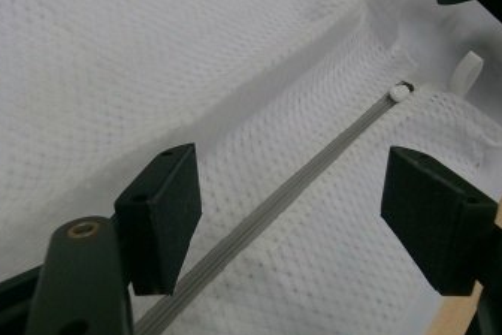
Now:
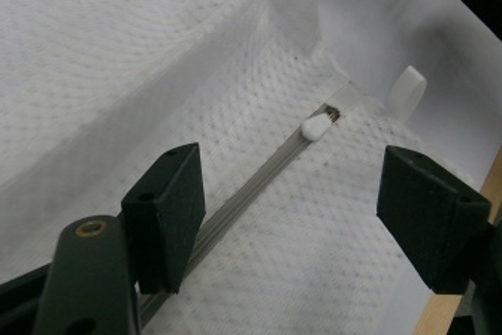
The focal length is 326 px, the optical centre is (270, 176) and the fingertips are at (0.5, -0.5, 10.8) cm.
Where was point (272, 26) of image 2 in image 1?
[367, 24]
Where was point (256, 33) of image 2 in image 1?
[356, 29]
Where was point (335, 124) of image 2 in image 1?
[411, 94]
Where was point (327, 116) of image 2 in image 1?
[406, 87]
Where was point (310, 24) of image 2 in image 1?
[393, 24]
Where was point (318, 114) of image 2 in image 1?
[399, 85]
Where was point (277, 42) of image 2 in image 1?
[368, 36]
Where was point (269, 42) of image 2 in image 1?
[364, 36]
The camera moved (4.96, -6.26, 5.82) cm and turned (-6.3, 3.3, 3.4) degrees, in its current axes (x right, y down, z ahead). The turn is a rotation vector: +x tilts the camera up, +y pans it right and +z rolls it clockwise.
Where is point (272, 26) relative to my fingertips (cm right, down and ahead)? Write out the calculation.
Match in image 1: (367, 24)
Lens distortion: small
Without the rotation = (367, 24) rotated by (6.3, -3.3, -3.4) degrees = (341, -25)
Disparity in x = 341 - 272 = 69 px
Pixels from centre = 341 - 270 = 71 px
Depth = (focal length * move right - pixels from centre * move ahead) / disparity = (326 * 4.96 - 71 * 5.82) / 69 = (1616.96 - 413.22) / 69 = 1203.74 / 69 = 17.4 cm
Right of the camera = (x - centre x) * depth / focal length = (272 - 270) * 17.4 / 326 = 0.1 cm
Down from the camera = (y - centre y) * depth / focal length = (26 - 176) * 17.4 / 326 = -8.0 cm
From the fingertips = (right, down, depth) - fingertips = (0.1, -8.0, 17.4) - (0.5, -0.5, 10.8) = (-0.4, -7.5, 6.6) cm
Between the fingers? no
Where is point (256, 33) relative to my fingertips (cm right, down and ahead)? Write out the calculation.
Match in image 1: (356, 29)
Lens distortion: small
Without the rotation = (356, 29) rotated by (6.3, -3.3, -3.4) degrees = (330, -19)
Disparity in x = 330 - 256 = 74 px
Pixels from centre = 330 - 270 = 60 px
Depth = (focal length * move right - pixels from centre * move ahead) / disparity = (326 * 4.96 - 60 * 5.82) / 74 = (1616.96 - 349.2) / 74 = 1267.76 / 74 = 17.1 cm
Right of the camera = (x - centre x) * depth / focal length = (256 - 270) * 17.1 / 326 = -0.7 cm
Down from the camera = (y - centre y) * depth / focal length = (33 - 176) * 17.1 / 326 = -7.5 cm
From the fingertips = (right, down, depth) - fingertips = (-0.7, -7.5, 17.1) - (0.5, -0.5, 10.8) = (-1.2, -7.0, 6.3) cm
Between the fingers? no
